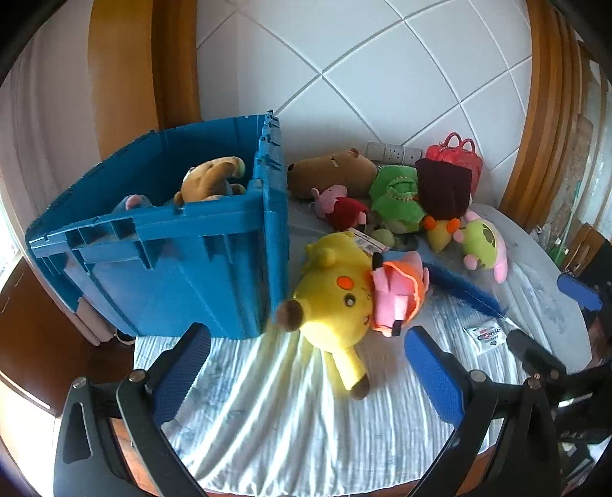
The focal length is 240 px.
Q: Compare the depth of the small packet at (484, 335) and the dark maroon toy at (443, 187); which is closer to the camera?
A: the small packet
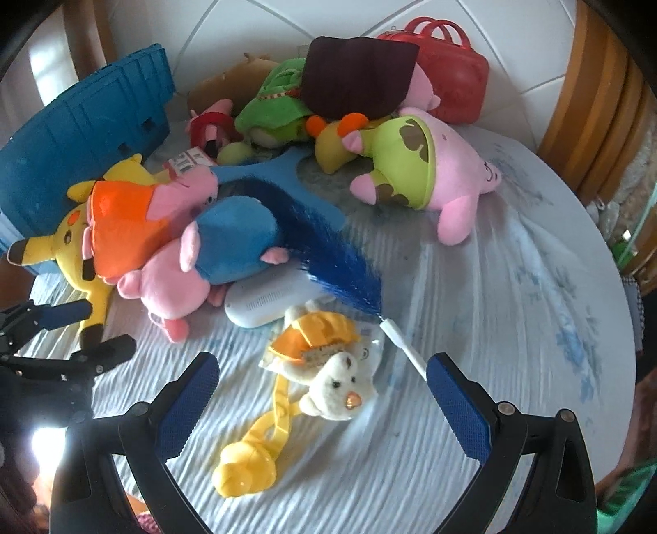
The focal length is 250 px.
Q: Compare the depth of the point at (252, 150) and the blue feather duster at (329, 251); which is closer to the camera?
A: the blue feather duster at (329, 251)
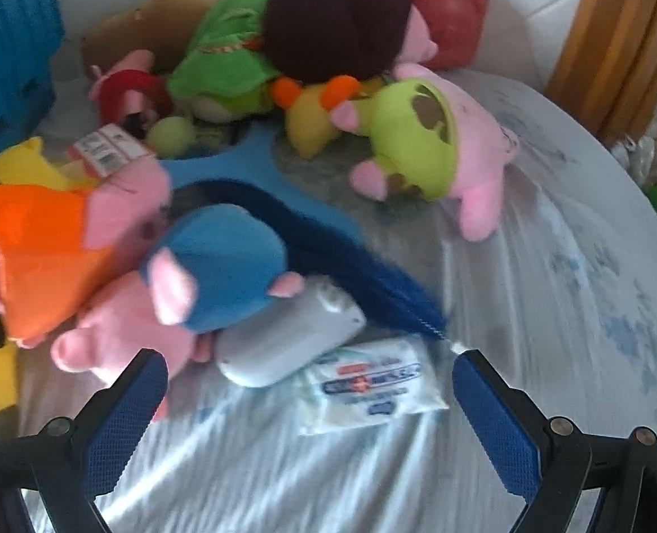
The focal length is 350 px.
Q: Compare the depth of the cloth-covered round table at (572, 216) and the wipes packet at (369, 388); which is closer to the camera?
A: the wipes packet
